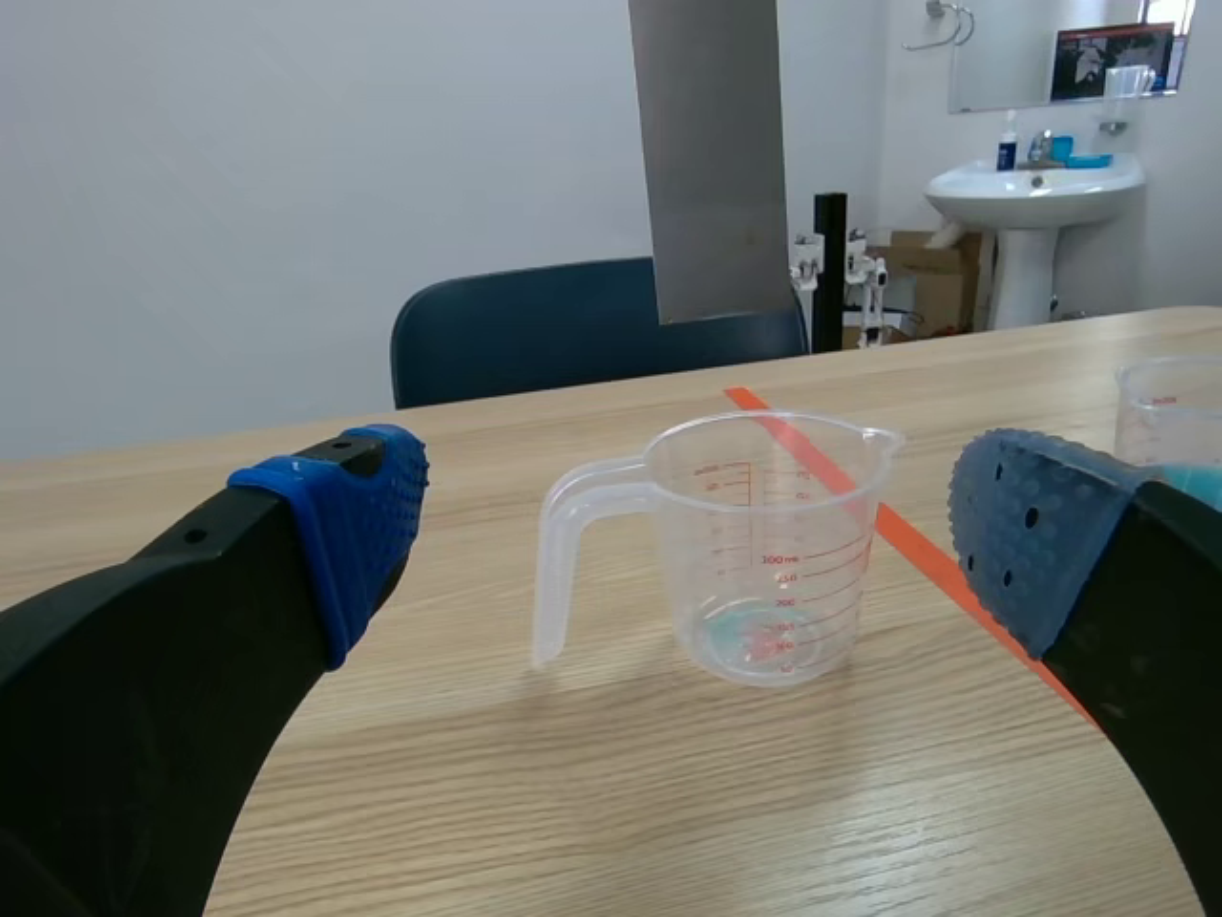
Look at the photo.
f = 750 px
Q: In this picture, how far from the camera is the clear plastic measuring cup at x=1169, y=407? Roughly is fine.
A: 30cm
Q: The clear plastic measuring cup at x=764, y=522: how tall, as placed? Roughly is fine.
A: 9cm
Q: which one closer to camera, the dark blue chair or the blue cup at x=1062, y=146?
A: the dark blue chair
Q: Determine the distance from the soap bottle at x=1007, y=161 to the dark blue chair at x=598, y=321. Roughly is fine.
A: 197cm
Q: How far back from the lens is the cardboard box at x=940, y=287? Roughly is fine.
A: 227cm
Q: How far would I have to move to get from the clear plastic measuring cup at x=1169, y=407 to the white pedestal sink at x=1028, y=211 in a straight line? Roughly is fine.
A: 206cm
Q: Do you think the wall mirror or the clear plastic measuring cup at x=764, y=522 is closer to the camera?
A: the clear plastic measuring cup
